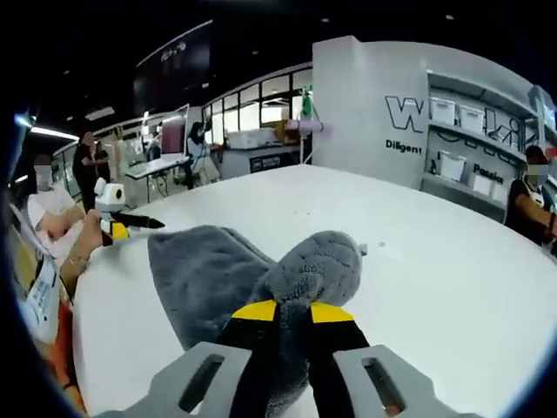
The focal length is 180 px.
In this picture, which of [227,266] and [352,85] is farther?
[352,85]

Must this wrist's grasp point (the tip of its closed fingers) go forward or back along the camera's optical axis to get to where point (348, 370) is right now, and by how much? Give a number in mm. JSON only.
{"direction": "back", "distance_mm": 79}

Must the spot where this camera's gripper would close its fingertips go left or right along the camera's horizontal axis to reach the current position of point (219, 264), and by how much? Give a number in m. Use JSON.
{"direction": "left", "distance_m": 0.116}

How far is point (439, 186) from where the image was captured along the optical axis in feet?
5.583

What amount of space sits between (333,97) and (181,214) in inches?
105.11

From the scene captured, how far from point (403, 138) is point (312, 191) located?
212.6 centimetres

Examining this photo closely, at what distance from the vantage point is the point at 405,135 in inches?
74.32

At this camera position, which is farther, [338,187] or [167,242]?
[338,187]

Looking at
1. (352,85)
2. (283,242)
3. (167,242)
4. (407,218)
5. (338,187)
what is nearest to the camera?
(167,242)

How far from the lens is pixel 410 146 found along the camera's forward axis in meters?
1.894

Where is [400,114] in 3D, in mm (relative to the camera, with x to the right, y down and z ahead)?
(1465, -1349, 1811)

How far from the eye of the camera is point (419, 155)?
1841mm

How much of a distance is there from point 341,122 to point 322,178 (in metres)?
2.043

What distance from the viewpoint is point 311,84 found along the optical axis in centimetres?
294.9

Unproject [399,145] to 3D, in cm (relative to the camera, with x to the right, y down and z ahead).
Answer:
(146.4, -95.1, 200.4)

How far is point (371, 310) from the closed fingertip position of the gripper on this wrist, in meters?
0.149

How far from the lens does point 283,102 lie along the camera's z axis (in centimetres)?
354.9

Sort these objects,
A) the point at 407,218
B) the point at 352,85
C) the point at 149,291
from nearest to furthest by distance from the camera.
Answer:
1. the point at 149,291
2. the point at 407,218
3. the point at 352,85

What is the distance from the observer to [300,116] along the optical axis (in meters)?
2.175

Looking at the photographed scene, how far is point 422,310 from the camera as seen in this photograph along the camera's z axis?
191mm

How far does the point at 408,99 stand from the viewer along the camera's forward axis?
1.645m

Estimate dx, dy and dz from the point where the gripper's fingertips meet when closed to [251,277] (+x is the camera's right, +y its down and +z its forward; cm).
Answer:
(-6.4, 2.8, 11.5)

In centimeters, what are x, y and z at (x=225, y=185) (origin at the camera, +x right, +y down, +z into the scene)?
(-26.7, -13.6, 74.0)

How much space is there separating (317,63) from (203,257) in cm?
310.5

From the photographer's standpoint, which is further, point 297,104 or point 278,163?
point 297,104

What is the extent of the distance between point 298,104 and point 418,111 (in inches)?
95.57

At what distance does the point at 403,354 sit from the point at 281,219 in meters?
0.381
